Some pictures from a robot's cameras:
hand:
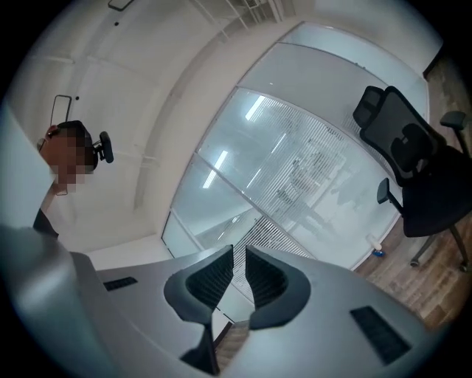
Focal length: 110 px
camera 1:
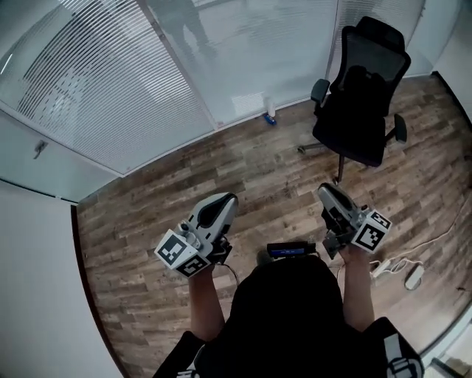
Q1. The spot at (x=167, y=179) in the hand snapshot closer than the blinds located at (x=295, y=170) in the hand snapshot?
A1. No

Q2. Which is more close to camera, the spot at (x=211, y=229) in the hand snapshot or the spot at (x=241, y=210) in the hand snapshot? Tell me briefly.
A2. The spot at (x=241, y=210) in the hand snapshot is nearer.

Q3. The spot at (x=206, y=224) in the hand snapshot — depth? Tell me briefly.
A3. About 120.4 cm from the camera.

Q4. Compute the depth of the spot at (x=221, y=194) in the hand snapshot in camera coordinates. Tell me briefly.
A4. Roughly 109.9 cm.

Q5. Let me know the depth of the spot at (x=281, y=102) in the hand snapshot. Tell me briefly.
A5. Roughly 79.8 cm.

